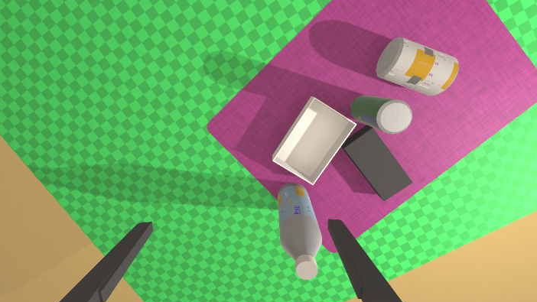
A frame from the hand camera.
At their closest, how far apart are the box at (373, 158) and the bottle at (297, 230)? 12 centimeters
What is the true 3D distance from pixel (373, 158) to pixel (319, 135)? 12 centimeters
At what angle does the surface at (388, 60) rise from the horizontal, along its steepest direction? 89 deg
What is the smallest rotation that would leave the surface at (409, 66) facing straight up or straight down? 17 deg
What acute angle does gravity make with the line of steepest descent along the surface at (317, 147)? 90 deg
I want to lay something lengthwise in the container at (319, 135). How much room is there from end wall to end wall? 15 centimeters
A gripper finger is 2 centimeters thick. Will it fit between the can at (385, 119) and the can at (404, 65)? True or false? True
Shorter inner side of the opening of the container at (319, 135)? 9 centimeters
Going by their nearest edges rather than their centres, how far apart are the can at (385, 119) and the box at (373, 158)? 1 centimeter
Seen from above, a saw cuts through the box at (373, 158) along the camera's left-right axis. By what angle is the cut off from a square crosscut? 41 deg
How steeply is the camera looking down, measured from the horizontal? 74 deg
